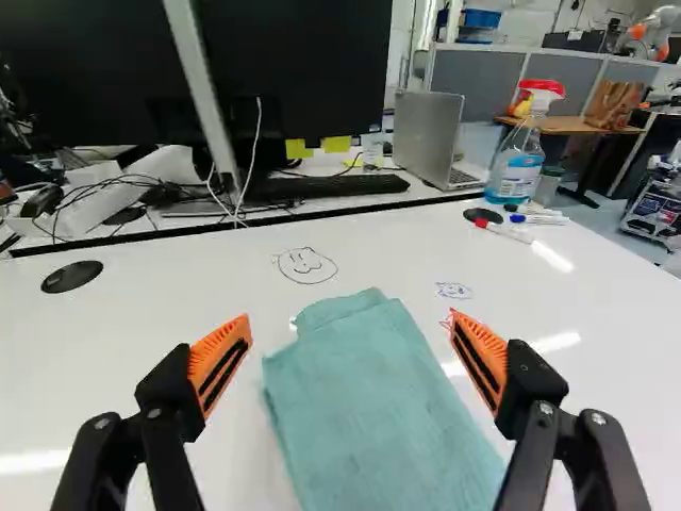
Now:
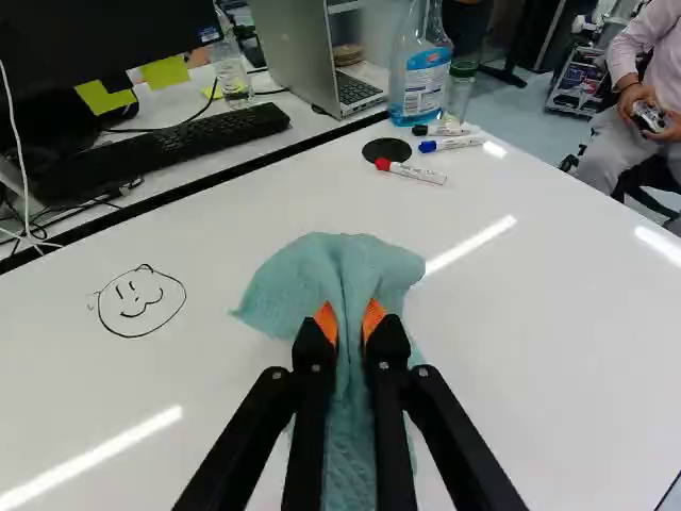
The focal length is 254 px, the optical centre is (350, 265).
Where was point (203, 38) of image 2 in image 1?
[370, 129]
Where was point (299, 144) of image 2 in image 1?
[417, 201]
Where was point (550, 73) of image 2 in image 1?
[624, 201]
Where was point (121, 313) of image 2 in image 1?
[294, 269]
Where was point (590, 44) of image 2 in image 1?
[665, 180]
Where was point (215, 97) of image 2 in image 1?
[355, 165]
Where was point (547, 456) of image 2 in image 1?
[626, 425]
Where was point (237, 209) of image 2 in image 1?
[371, 230]
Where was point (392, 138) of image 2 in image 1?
[486, 209]
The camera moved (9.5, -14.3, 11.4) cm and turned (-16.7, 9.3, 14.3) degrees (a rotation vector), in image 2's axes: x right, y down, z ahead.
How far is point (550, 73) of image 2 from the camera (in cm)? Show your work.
Same point in image 1: (624, 201)
Lens distortion: too large to triangulate
Depth ≈ 251.7 cm
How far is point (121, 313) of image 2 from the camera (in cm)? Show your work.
Same point in image 1: (294, 269)
Lens distortion: small
With the camera's turn undone = (294, 269) rotated by (16.7, -9.3, -14.3) degrees = (240, 213)
Shift in x = 240 - 121 = 119 px
Pixels from centre = 240 - 350 = -110 px
Depth = (focal length · move right - pixels from centre · move ahead) / shift = (254 · 9.5 - (-110) · 11.4) / 119 = (2413 - (-1254)) / 119 = 3667 / 119 = 30.8 cm
